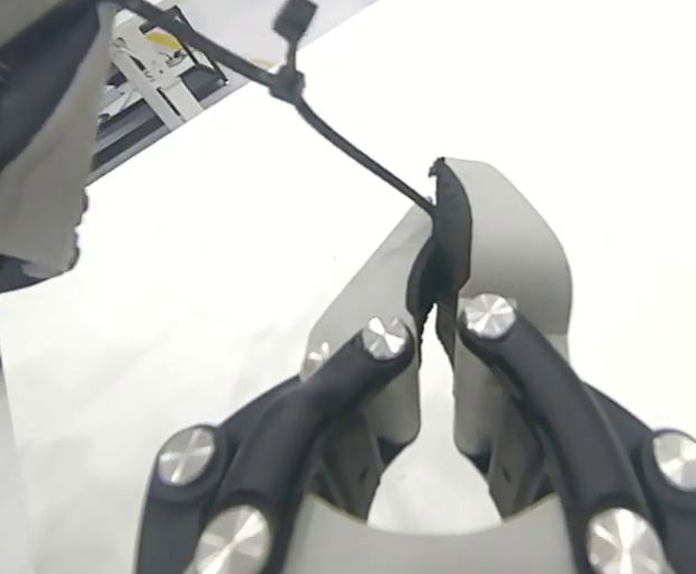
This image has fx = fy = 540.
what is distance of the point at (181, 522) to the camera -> 3 inches.
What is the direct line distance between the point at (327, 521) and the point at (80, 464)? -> 11 inches.
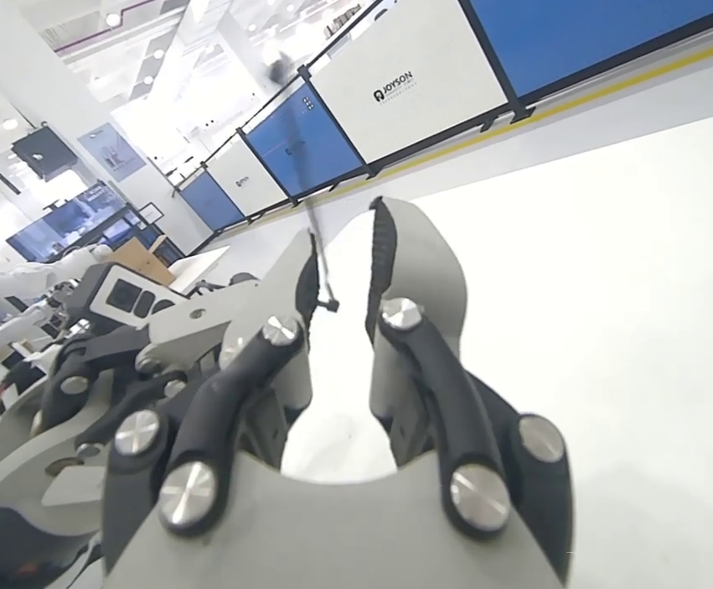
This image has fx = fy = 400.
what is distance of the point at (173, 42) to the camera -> 198 inches.
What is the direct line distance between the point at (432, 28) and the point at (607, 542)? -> 102 inches.
